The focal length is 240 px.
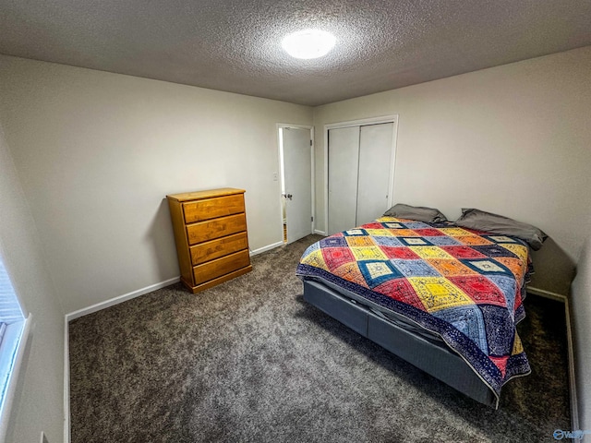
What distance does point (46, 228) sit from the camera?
2111 millimetres

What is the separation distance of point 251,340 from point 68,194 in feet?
6.91

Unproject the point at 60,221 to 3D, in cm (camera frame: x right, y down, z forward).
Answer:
(-213, 0, 217)

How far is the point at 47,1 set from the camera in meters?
1.20

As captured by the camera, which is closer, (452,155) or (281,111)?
(452,155)

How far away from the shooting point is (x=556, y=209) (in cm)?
229

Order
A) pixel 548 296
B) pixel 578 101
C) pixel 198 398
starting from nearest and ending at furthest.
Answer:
pixel 198 398 < pixel 578 101 < pixel 548 296

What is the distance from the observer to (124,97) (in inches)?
92.0

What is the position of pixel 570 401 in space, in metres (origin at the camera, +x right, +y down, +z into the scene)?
(1.63, 1.07, 1.42)

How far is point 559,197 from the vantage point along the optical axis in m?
2.27

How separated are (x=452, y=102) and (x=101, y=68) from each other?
141 inches

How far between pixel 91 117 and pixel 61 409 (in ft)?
7.37

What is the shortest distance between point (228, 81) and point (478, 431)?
345 cm

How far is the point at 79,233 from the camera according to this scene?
2281mm

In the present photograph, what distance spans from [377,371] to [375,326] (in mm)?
297

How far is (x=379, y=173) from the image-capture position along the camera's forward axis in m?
3.55

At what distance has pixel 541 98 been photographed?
7.29ft

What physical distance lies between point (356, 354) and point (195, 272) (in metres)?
1.86

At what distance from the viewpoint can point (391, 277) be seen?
1.73m

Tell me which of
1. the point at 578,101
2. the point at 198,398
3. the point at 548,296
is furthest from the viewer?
the point at 548,296

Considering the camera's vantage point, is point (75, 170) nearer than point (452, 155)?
Yes

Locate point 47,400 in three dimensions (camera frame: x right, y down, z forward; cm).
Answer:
(-122, 88, 117)

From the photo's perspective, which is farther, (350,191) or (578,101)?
(350,191)
